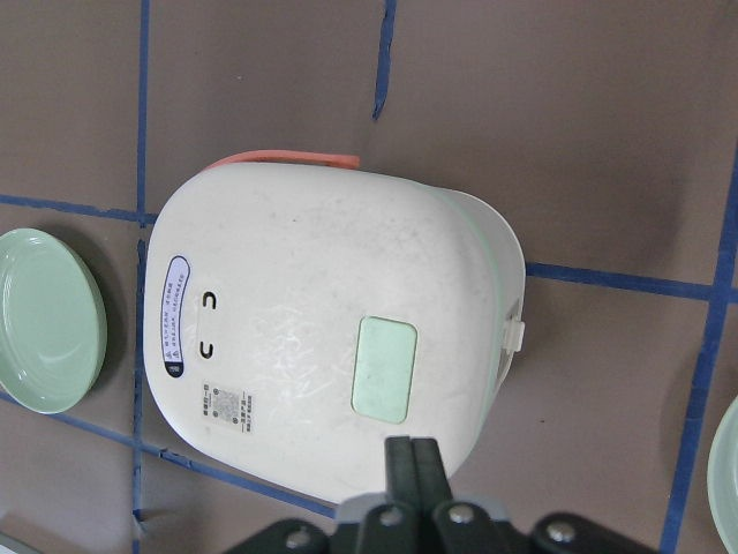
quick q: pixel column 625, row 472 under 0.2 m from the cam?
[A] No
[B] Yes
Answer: A
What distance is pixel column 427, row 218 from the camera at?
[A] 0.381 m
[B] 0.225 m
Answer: B
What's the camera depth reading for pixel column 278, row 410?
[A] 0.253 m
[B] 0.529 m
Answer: A
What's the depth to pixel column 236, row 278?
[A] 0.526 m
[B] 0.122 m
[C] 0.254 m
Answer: C
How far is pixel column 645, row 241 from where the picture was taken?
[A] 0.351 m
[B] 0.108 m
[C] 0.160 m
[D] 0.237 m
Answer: A
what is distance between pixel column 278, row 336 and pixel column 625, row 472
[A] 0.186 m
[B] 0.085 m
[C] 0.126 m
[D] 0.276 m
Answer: D
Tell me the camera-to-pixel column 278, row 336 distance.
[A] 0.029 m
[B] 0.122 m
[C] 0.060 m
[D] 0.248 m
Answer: D
